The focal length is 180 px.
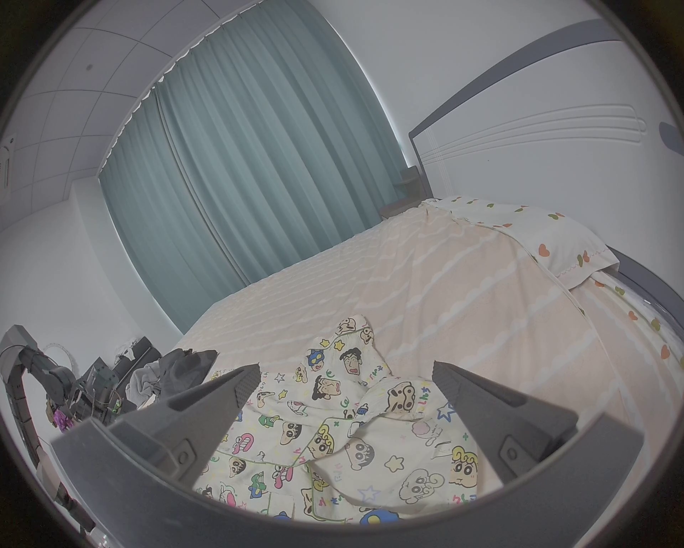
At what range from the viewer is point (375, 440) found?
7.20 inches

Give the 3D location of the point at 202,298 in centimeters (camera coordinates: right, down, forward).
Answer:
(-162.9, 28.8, 184.2)

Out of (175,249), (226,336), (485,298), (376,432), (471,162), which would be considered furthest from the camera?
(175,249)

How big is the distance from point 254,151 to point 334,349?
5.151 ft

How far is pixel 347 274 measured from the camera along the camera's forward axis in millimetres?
704

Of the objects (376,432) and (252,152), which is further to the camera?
(252,152)

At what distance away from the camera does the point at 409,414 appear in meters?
0.189

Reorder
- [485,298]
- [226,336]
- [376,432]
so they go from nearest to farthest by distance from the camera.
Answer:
[376,432], [485,298], [226,336]

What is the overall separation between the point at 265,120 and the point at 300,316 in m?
1.489

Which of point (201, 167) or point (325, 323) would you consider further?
point (201, 167)

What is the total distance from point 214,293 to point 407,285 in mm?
2109

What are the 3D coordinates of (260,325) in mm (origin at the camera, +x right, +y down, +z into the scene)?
(-313, 199, 669)

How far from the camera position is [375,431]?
186 mm

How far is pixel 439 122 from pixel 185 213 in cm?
209.6

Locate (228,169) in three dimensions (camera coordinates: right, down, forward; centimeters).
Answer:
(-94.5, -87.6, 127.2)

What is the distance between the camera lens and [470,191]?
638 millimetres

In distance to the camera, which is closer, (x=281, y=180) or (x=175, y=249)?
(x=281, y=180)

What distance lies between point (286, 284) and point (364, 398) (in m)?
0.825

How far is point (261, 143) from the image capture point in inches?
47.01

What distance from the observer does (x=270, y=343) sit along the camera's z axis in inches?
20.49

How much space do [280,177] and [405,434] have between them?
159.7 centimetres

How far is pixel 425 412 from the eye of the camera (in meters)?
0.186

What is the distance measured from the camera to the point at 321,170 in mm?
1305
